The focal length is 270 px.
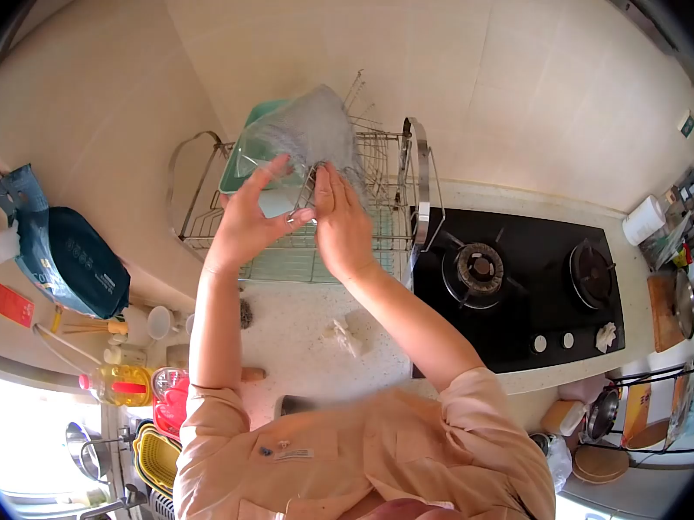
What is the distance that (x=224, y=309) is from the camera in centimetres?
26.6

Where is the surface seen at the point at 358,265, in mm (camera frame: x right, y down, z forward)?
(14, 6, 304)

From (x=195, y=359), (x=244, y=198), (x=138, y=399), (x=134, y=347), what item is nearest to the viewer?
(x=244, y=198)

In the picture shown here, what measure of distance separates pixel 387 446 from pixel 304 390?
0.35 m

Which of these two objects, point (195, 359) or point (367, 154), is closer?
point (195, 359)

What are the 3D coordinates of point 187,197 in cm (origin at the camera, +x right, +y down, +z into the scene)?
(-29.7, -11.9, 42.4)

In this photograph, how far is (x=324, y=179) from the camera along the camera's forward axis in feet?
0.97

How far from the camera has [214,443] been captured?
20.8cm

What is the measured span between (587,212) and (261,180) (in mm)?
1101

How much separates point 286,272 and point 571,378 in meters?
0.89

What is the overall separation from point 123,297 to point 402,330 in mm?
422

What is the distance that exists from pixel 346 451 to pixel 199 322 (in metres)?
0.23

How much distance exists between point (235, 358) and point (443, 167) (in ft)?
2.21

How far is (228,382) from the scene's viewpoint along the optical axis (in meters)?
0.30

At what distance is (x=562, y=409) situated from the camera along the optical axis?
103.1cm

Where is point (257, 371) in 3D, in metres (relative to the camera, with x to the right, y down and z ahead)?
(-0.207, 0.258, 0.552)

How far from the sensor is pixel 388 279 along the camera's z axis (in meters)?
0.31

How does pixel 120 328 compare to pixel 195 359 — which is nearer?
pixel 195 359

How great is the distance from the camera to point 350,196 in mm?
304

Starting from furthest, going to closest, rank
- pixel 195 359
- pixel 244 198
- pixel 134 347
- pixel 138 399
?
pixel 134 347
pixel 138 399
pixel 195 359
pixel 244 198

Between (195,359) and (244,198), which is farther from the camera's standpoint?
(195,359)

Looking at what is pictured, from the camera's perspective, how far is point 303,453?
241mm

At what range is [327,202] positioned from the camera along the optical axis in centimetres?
28.6
